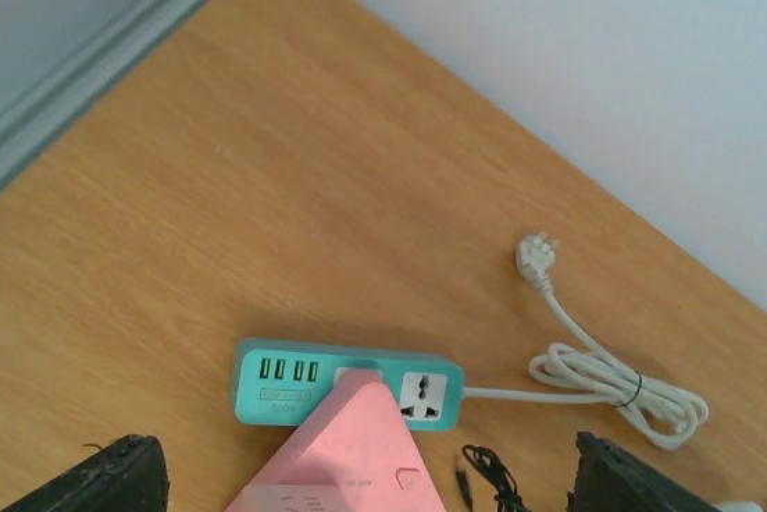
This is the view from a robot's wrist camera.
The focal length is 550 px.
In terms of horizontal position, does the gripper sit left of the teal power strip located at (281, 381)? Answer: nope
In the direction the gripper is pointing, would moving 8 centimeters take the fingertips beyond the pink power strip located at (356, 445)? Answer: nope
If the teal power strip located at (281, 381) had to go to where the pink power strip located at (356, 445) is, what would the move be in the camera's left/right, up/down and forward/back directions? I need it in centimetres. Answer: right: 4.7 centimeters, then down: 3.6 centimeters, then back: 1.5 centimeters
